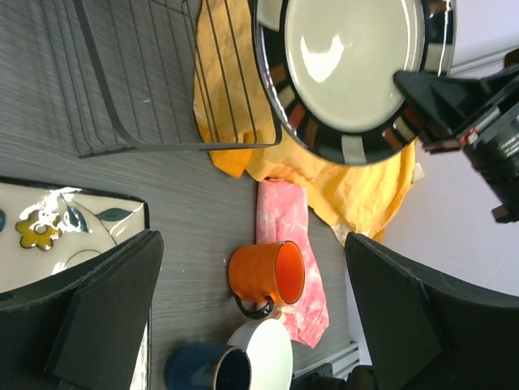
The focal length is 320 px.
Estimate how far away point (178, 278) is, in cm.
39.0
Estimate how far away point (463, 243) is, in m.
0.78
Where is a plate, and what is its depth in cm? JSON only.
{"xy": [330, 54], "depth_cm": 27.6}
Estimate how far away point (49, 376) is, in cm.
7.1
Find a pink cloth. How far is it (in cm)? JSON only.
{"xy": [281, 211], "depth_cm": 55.5}
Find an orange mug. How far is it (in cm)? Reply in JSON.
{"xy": [268, 271], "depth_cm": 43.4}
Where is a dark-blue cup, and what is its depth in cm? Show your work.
Position in the image: (199, 366)
Opposite edges: (166, 366), (250, 366)
Span in pixels = 250 - 166 = 84 px
Real span ~ 9.3 cm
Depth = focal length * real span / span in pixels = 320 * 9.3 / 84 = 35.4 cm
